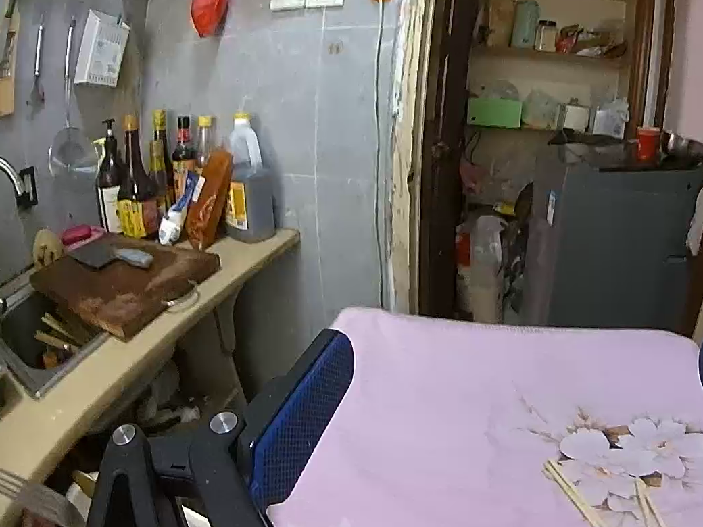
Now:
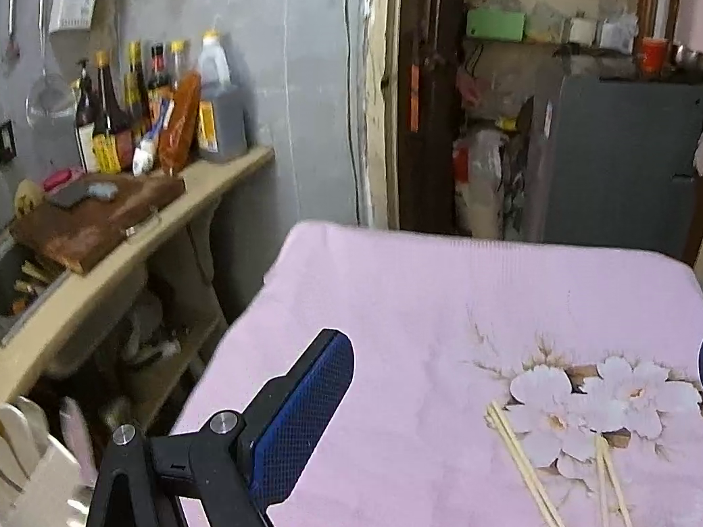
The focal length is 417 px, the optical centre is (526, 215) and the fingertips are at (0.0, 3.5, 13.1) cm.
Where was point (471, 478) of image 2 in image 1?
[541, 517]
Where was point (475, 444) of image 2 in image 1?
[539, 492]
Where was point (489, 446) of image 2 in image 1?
[551, 493]
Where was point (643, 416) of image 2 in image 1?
[669, 461]
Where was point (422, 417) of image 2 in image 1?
[492, 475]
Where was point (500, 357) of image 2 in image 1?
[548, 423]
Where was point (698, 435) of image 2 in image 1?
out of view
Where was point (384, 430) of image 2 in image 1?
[459, 486]
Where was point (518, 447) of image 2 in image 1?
[575, 491]
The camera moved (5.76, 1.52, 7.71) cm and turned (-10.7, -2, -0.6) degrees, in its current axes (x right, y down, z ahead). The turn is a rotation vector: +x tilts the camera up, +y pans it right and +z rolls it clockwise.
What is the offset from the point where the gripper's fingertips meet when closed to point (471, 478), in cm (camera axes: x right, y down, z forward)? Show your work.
In image 1: (541, 517)
Lens distortion: too large to triangulate
Depth by eye ≈ 24.0 cm
Right of the camera ≈ -3.7 cm
Down from the camera ≈ 17.8 cm
Offset = (right, down, depth) - fingertips = (-3.7, 17.8, 24.0) - (0.0, 3.5, 13.1) = (-3.7, 14.3, 10.9) cm
Would the fingertips close on that exact spot? no
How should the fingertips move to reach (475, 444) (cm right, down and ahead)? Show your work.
In image 1: (539, 492)
Lens distortion: too large to triangulate
Depth by eye ≈ 26.7 cm
Right of the camera ≈ -3.7 cm
Down from the camera ≈ 16.5 cm
Offset = (right, down, depth) - fingertips = (-3.7, 16.5, 26.7) - (0.0, 3.5, 13.1) = (-3.7, 13.0, 13.6) cm
Would the fingertips close on that exact spot? no
